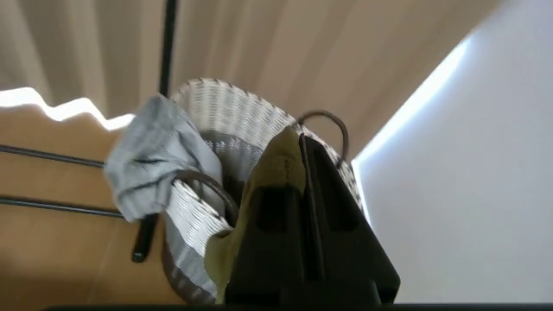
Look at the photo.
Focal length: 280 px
Distance (the spot at 438,230, the spot at 78,97) (m) = 1.132
the spot at 205,61/the spot at 72,266 closer to camera = spot at 72,266
greater camera distance (the spot at 356,98, the spot at 438,230) = spot at 356,98
the spot at 135,41 distance from lens (m) = 0.776
d(the spot at 124,149, the spot at 205,61) (m) = 0.539
the spot at 124,149 observed depth (m) = 0.382
distance camera to the spot at 78,97 (m) = 0.895
